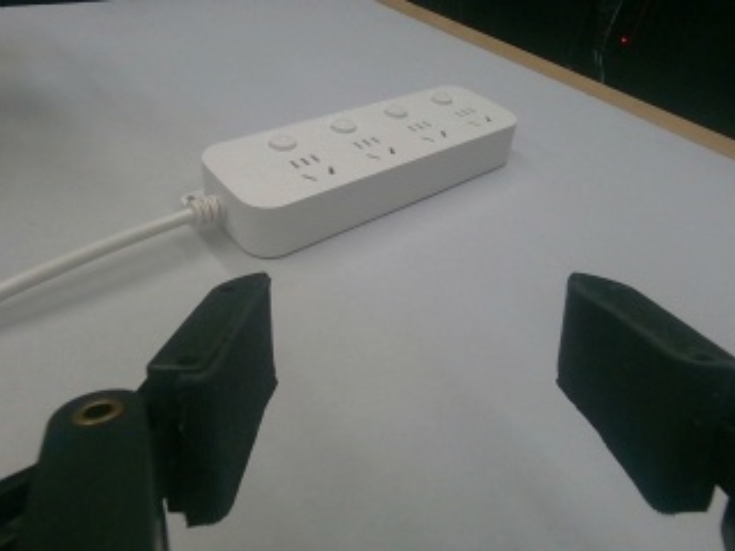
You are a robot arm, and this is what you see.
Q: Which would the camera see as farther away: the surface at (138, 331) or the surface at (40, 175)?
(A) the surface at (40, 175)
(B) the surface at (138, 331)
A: (A) the surface at (40, 175)
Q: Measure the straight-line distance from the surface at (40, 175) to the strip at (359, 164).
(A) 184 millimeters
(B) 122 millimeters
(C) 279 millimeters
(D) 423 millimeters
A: (A) 184 millimeters
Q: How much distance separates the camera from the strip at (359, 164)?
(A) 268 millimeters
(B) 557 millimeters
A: (A) 268 millimeters
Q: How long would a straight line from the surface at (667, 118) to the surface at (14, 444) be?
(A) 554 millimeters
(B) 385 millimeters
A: (A) 554 millimeters
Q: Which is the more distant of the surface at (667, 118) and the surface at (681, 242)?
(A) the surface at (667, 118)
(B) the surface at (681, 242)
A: (A) the surface at (667, 118)
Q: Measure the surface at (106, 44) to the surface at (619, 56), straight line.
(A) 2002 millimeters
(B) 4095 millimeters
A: (A) 2002 millimeters
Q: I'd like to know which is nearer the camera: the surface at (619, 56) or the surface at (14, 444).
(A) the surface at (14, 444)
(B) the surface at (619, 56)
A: (A) the surface at (14, 444)
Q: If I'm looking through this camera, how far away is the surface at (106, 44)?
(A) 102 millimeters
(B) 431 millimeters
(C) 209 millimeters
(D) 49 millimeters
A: (B) 431 millimeters
